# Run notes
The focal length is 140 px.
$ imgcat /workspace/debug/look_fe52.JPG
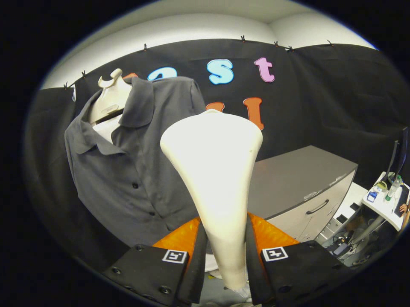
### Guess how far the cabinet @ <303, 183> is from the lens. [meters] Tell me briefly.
0.379 meters, roughly.

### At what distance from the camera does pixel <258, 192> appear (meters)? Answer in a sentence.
The camera is 0.407 meters from pixel <258, 192>.

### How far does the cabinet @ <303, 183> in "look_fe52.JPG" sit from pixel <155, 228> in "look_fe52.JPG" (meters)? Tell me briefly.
Just about 0.506 meters.

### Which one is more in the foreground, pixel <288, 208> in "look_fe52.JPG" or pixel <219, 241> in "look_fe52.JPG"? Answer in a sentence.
Pixel <219, 241> in "look_fe52.JPG" is in front.

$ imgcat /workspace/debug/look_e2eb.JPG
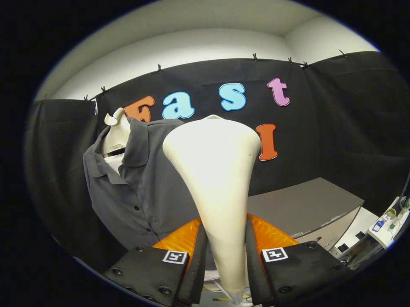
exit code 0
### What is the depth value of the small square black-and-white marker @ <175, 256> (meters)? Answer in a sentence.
I'd estimate 0.059 meters.

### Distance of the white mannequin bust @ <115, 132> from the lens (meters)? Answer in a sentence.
I'd say 0.378 meters.

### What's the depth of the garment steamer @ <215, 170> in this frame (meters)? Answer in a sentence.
The depth is 0.112 meters.

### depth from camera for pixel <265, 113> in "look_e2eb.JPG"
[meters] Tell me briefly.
1.007 meters or so.

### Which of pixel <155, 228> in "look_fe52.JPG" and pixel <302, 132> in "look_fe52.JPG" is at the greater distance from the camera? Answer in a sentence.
Pixel <302, 132> in "look_fe52.JPG" lies farther out.

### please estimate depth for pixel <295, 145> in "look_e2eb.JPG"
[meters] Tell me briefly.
Somewhere near 1.049 meters.

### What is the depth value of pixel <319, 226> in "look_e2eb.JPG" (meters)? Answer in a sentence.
The camera is 0.264 meters from pixel <319, 226> in "look_e2eb.JPG".

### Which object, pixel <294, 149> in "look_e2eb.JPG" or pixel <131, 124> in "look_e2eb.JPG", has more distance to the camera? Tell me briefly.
Pixel <294, 149> in "look_e2eb.JPG", by depth.

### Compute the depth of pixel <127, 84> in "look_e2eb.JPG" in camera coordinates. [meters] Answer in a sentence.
The depth is 0.975 meters.

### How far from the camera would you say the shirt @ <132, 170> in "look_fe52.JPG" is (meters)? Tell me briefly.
About 0.304 meters.

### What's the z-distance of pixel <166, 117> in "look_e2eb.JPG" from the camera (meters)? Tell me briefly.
1.009 meters or so.

